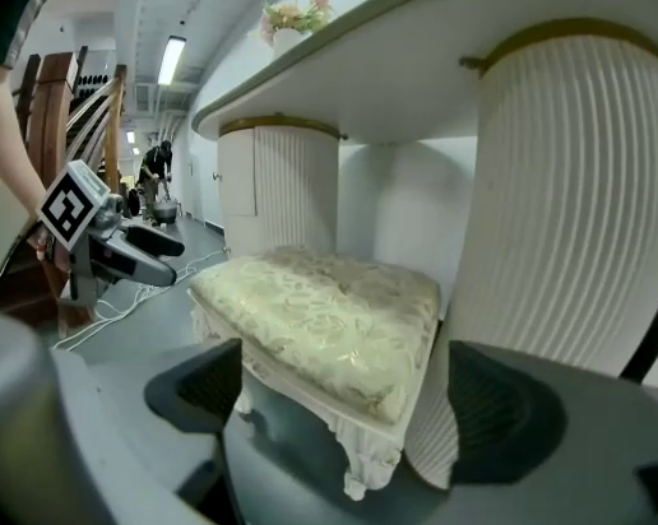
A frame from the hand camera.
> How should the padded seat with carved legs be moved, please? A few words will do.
Lift by the frame, keeping fabric clean.
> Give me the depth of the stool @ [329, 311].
19.9 cm.
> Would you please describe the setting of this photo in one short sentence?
It is a long indoor corridor with white walls, a grey floor and ceiling lights.
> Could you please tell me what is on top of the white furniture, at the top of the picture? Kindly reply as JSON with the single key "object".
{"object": "pink and yellow flowers in a white vase"}
